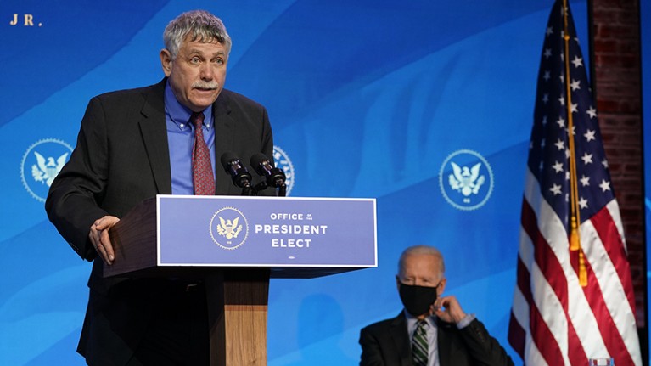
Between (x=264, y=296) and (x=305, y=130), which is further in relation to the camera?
(x=305, y=130)

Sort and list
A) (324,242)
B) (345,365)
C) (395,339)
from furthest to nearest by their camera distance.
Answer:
1. (345,365)
2. (395,339)
3. (324,242)

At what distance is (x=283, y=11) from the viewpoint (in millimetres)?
10641

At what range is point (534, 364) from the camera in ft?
33.7

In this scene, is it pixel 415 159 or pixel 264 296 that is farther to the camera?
pixel 415 159

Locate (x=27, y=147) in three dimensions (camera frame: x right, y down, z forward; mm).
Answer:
(-1516, -181, 9672)

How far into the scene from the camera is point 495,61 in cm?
1124

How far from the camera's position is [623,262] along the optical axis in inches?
418

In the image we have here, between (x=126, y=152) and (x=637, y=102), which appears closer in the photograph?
(x=126, y=152)

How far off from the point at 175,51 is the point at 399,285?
13.0 ft

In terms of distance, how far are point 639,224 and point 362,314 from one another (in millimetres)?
2190

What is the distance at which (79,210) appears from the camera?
4695 mm

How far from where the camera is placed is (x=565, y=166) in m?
10.6

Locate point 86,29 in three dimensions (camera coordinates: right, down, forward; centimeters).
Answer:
(-126, -81, 1000)

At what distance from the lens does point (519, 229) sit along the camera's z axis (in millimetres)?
11203

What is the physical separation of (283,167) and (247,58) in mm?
644

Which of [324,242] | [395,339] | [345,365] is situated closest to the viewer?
[324,242]

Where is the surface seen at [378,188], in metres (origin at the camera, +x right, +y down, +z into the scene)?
(0.30, 0.03, 10.65)

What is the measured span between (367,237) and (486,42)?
7131mm

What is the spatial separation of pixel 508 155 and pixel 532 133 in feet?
1.01

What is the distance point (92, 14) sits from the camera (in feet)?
33.0

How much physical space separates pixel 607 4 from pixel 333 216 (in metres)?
8.10

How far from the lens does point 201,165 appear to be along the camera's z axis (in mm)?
5012
